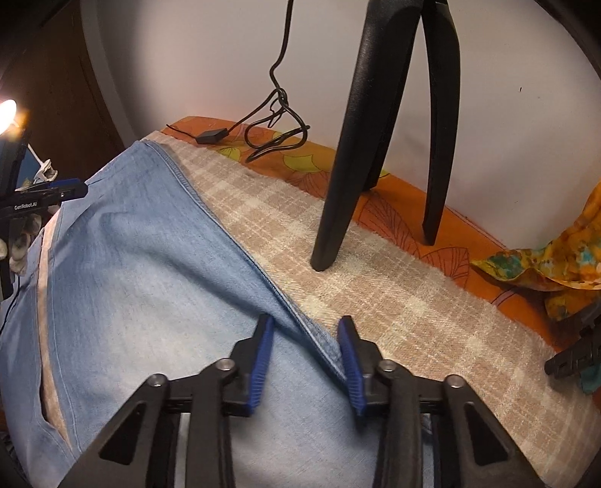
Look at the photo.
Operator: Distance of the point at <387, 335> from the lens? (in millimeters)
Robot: 112 mm
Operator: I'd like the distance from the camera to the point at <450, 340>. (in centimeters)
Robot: 10.4 cm
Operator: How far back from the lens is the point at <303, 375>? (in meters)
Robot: 0.103 m
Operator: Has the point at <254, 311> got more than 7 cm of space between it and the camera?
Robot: yes
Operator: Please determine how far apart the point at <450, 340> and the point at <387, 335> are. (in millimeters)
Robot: 40 mm
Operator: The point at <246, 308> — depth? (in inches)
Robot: 5.0 in
